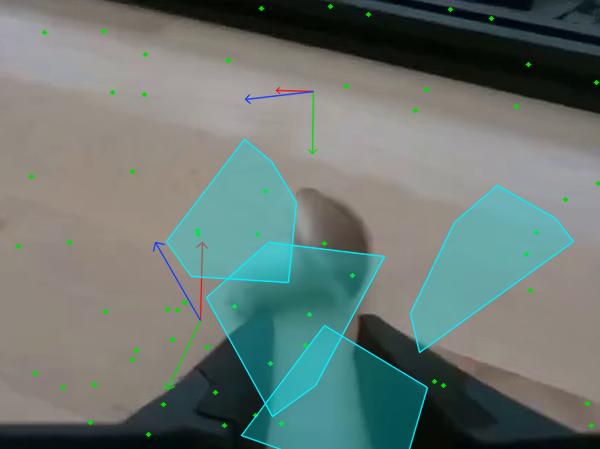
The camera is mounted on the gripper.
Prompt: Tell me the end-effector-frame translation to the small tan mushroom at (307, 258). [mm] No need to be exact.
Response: left: 3 millimeters, then up: 16 millimeters, then forward: 8 millimeters

